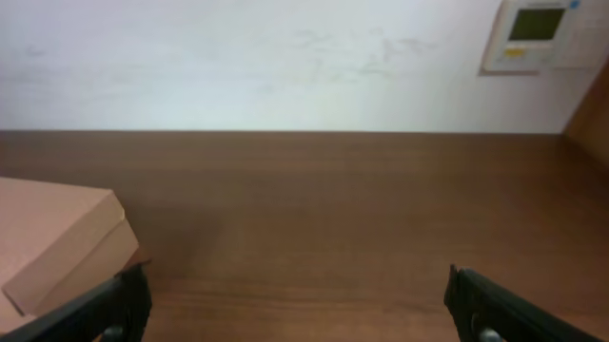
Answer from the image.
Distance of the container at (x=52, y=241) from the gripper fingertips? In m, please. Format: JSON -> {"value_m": 0.306}
